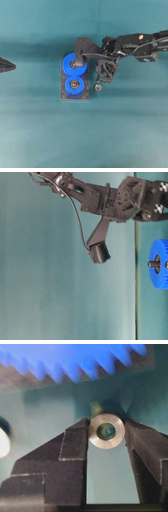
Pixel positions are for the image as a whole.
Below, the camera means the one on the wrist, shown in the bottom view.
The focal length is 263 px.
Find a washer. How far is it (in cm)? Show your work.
Pixel: (106, 430)
Endpoints: (106, 413), (106, 448)
Size in pixels = 448 - 413 = 35 px
Real size ~ 2.1 cm
Depth = focal length * real size / size in pixels = 263 * 2.1 / 35 = 15.8 cm
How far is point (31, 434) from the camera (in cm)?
18.2
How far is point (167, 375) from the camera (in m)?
0.166
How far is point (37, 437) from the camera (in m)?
0.182
